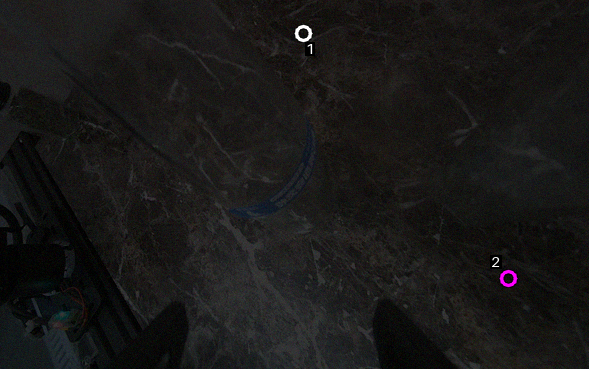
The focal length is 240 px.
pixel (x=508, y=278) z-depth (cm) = 20.9
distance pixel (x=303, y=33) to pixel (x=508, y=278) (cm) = 31.3
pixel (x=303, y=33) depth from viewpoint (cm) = 30.6
